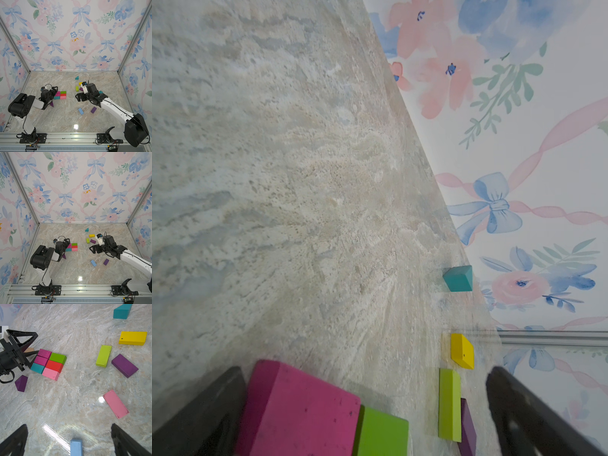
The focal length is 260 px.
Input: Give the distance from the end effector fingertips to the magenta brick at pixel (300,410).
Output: 3.2 centimeters.
